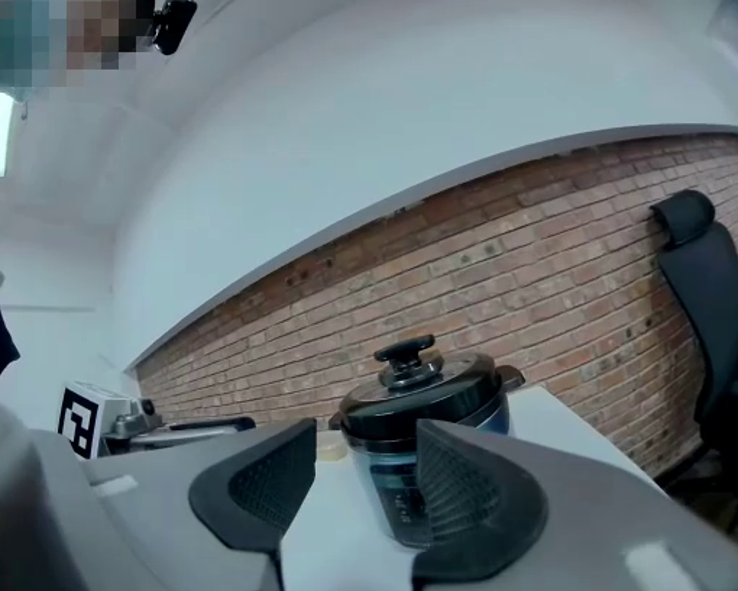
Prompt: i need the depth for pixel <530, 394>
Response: Approximately 52.1 cm.

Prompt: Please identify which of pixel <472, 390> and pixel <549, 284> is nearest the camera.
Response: Pixel <472, 390>.

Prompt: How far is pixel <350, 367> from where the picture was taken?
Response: Approximately 75.3 cm.

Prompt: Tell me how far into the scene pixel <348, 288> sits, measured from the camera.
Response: Approximately 78.7 cm.

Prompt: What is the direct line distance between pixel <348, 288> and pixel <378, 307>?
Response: Approximately 13.3 cm.

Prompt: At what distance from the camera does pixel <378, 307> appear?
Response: Approximately 74.3 cm.

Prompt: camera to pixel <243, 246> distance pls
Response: Approximately 79.9 cm.

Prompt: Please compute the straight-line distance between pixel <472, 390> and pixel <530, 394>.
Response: Approximately 50.1 cm.

